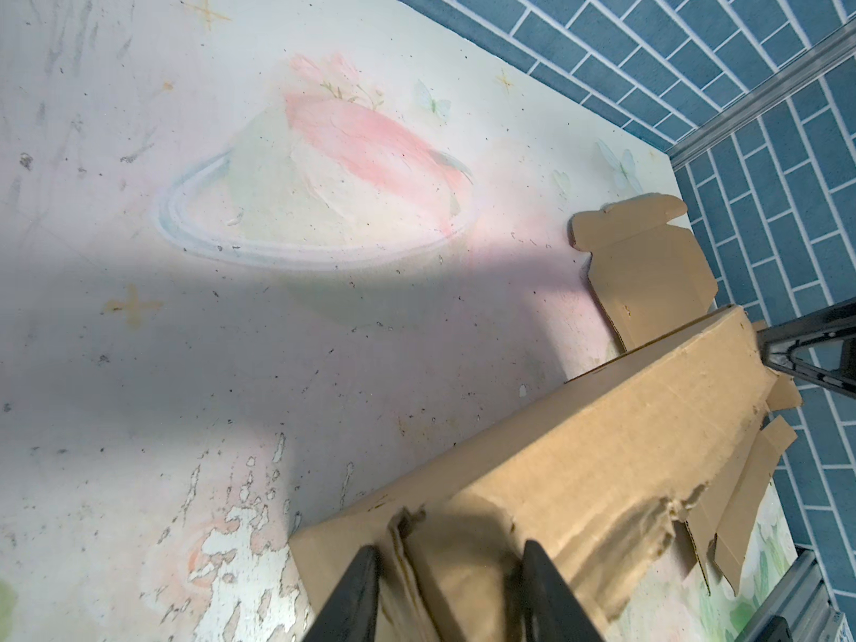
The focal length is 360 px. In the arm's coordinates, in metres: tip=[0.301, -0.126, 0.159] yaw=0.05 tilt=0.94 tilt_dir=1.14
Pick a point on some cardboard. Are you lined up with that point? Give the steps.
Cardboard: pixel (583, 473)
Going straight down, the gripper lands at: (442, 559)
Offset right in the image ≈ 0.047 m
Offset up in the image ≈ 0.020 m
Image right, in the arm's axes = (cos(yaw), sin(yaw)) = (cos(0.05), sin(0.05)) = (0.999, 0.050)
Image up, in the arm's axes = (-sin(yaw), cos(yaw)) = (-0.050, 0.999)
Move = offset right × image right + offset up × image up = 0.047 × (0.999, 0.050) + 0.020 × (-0.050, 0.999) = (0.046, 0.022) m
Goal = tip + move = (0.301, -0.126) + (0.046, 0.022) = (0.347, -0.104) m
Length of the move = √(0.046² + 0.022²) = 0.051 m
Lined up (within 0.02 m)? 0.051 ≥ 0.02, so no
